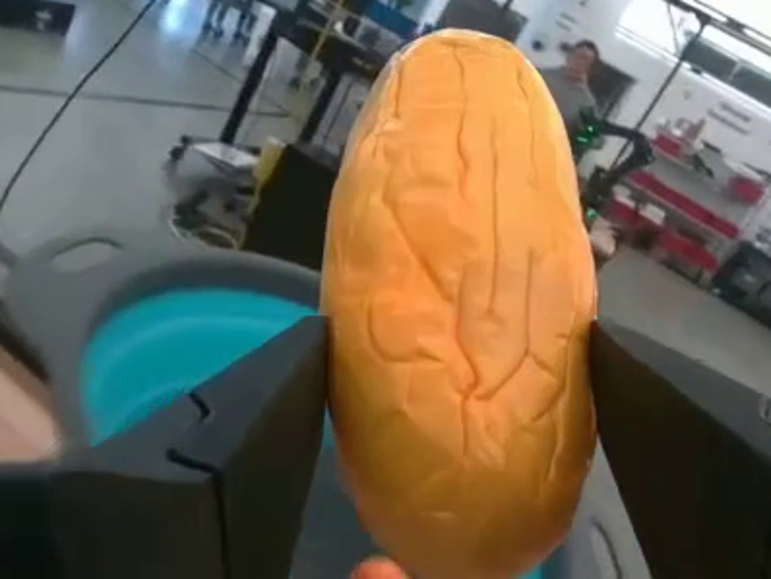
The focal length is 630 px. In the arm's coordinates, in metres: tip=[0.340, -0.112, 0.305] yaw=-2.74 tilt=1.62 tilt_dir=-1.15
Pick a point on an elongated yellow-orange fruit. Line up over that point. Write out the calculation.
Elongated yellow-orange fruit: pixel (458, 275)
Going straight down, the gripper lands at: (473, 341)
Gap right in the image ≈ -0.010 m
Gap up in the image ≈ -0.009 m, ignoring height (the point only appears above the landing spot because of the viewpoint)
Image right, in the arm's axes = (cos(yaw), sin(yaw)) = (cos(-2.74), sin(-2.74)) = (-0.920, -0.391)
Image up, in the arm's axes = (-sin(yaw), cos(yaw)) = (0.391, -0.920)
Move = gap right × image right + gap up × image up = -0.010 × (-0.920, -0.391) + (-0.009) × (0.391, -0.920) = (0.006, 0.012) m
Target = tip + move = (0.340, -0.112) + (0.006, 0.012) = (0.346, -0.100) m
Length of the move = √(0.006² + 0.012²) = 0.013 m
Lined up before the move (within 0.02 m)? 0.013 < 0.02, so yes
